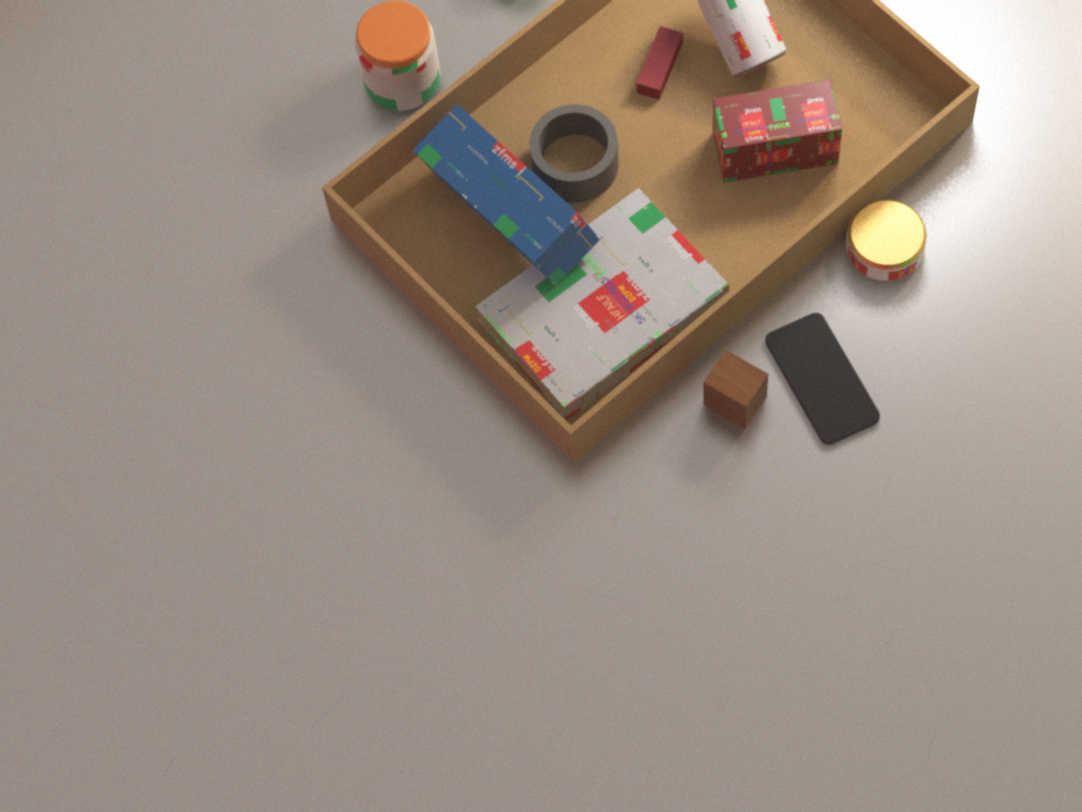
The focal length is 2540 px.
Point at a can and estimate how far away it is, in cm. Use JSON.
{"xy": [885, 240], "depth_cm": 272.6}
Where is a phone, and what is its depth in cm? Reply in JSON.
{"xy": [822, 378], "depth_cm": 269.3}
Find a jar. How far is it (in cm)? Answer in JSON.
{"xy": [398, 55], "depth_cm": 277.8}
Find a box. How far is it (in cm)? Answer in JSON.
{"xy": [776, 131], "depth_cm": 274.0}
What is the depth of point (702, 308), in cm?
271.2
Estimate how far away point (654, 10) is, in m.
2.90
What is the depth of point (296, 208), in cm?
282.2
